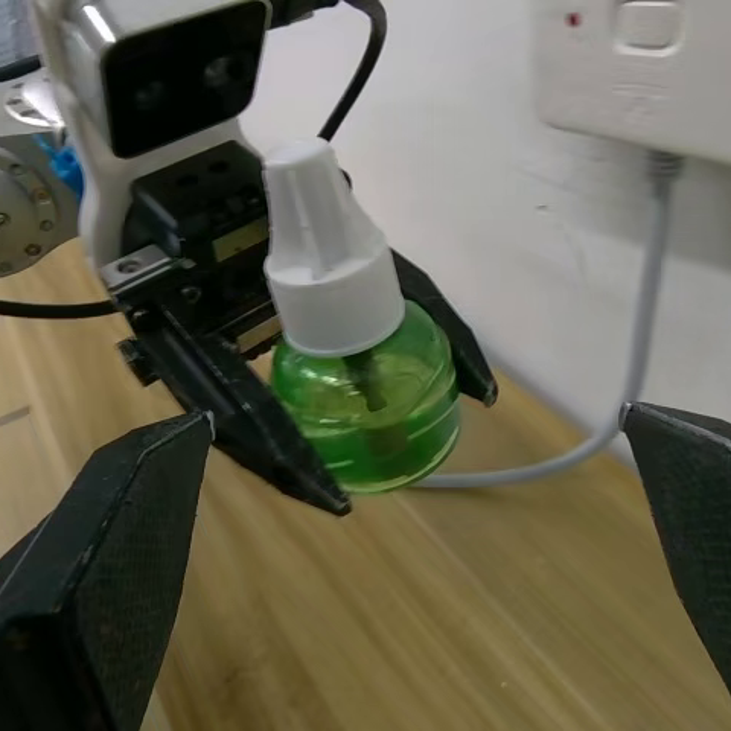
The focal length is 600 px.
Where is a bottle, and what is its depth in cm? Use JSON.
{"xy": [363, 373], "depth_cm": 13.5}
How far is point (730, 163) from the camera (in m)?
0.174
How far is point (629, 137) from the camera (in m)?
0.193
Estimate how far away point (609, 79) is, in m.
0.188
